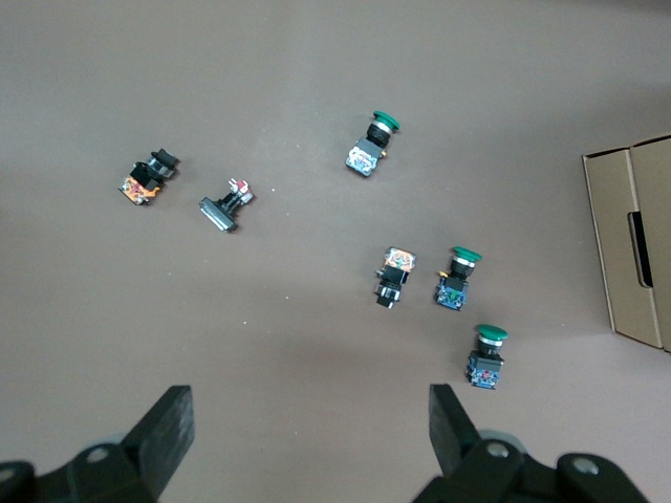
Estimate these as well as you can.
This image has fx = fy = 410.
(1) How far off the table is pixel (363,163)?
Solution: 2 cm
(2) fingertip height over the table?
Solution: 38 cm
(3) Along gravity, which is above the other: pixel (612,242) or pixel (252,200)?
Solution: pixel (612,242)
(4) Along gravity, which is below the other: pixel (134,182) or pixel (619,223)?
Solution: pixel (134,182)
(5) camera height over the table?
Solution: 54 cm
